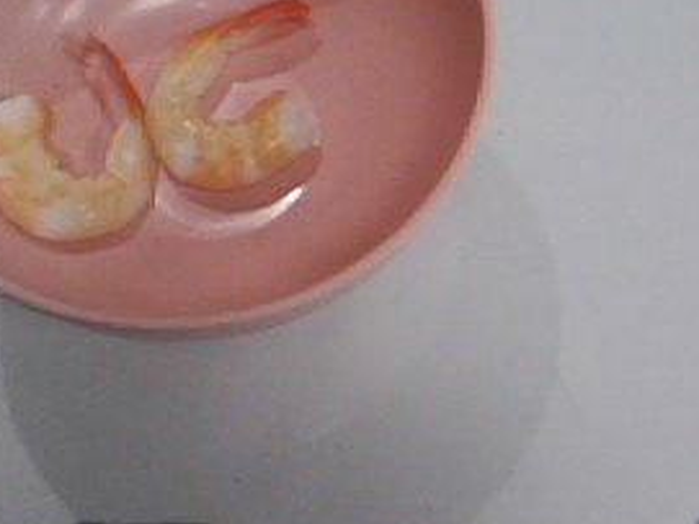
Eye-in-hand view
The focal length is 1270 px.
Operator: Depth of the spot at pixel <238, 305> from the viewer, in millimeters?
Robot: 295 mm.
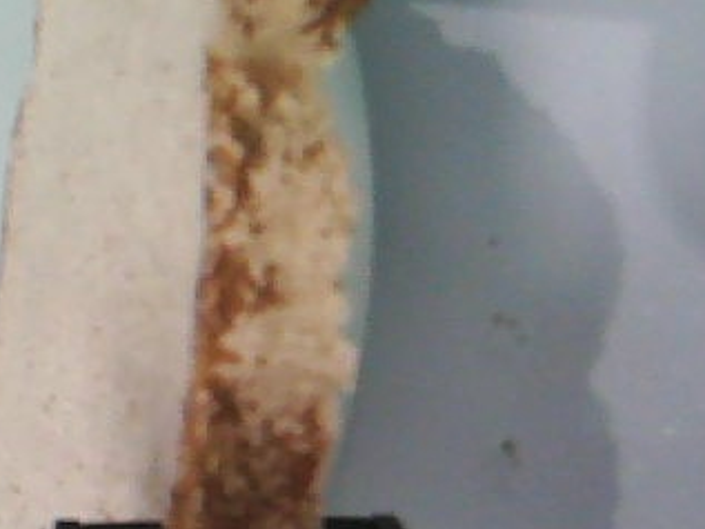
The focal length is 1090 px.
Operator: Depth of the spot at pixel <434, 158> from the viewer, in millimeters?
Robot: 149 mm.
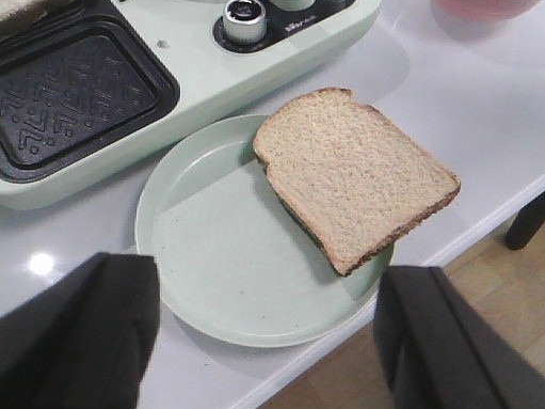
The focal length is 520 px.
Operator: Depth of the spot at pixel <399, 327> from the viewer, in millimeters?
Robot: 98 mm.
